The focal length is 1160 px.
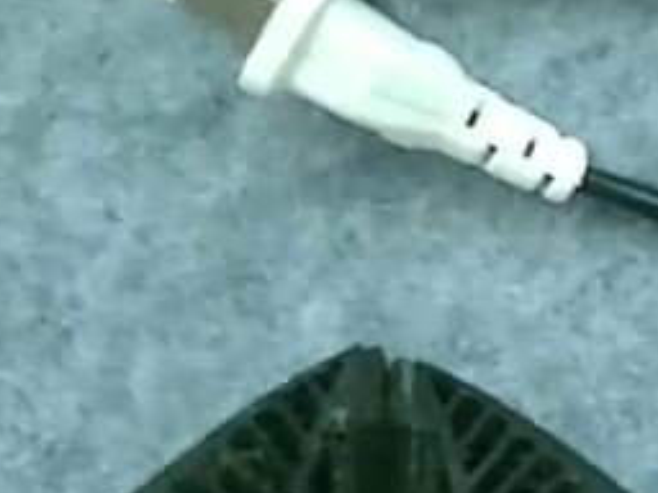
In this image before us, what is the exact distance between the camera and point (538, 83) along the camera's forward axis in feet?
0.429

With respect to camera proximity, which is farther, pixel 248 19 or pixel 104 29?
pixel 104 29

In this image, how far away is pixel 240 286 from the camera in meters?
0.142

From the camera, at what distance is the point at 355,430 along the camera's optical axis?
0.115m

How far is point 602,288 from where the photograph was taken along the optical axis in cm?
13.3

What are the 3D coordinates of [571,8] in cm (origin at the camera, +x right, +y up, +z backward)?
(2.7, 2.7, -12.9)

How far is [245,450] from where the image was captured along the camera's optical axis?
0.369 ft

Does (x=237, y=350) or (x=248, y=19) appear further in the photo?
(x=237, y=350)

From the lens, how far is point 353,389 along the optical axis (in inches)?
4.77

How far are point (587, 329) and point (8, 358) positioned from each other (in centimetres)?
7.1

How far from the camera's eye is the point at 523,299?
135mm

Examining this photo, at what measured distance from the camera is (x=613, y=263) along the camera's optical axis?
0.434 ft

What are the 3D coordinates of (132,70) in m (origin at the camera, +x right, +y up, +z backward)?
(-0.023, 0.021, -0.141)

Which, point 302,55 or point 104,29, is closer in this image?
point 302,55

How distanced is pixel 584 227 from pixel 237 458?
0.049 metres

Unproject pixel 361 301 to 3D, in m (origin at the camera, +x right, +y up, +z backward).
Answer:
(0.004, -0.007, -0.139)

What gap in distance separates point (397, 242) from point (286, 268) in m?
0.014

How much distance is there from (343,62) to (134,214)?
0.038 m

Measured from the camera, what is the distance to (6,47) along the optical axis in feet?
0.472

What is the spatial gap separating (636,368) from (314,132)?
47mm
